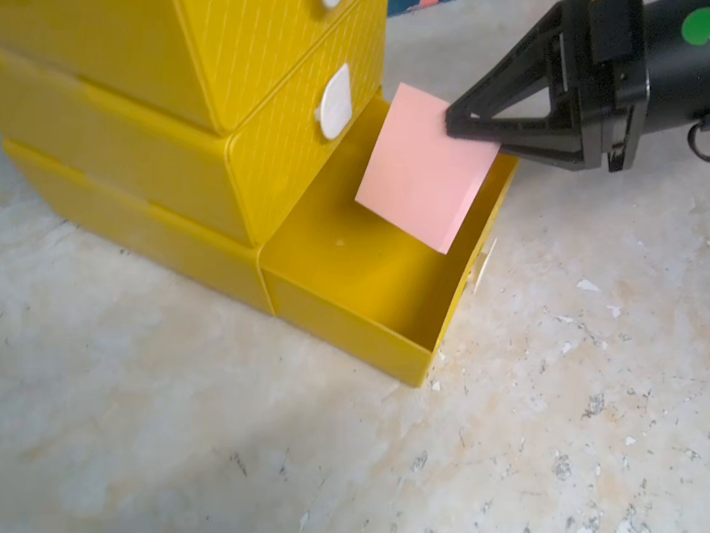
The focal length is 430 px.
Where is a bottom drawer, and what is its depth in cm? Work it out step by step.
Location: (149, 230)
Opposite edges: (23, 173), (263, 282)
Span in the image = √((263 − 23)² + (282 − 173)²) = 264 px
Physical span ≈ 18.7 cm
Depth = focal length × physical span / span in the image = 430 × 18.7 / 264 = 30.5 cm
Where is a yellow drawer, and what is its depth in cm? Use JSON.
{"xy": [183, 22], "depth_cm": 15.2}
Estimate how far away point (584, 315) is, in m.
0.361
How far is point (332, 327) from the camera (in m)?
0.295
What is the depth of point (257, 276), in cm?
27.5
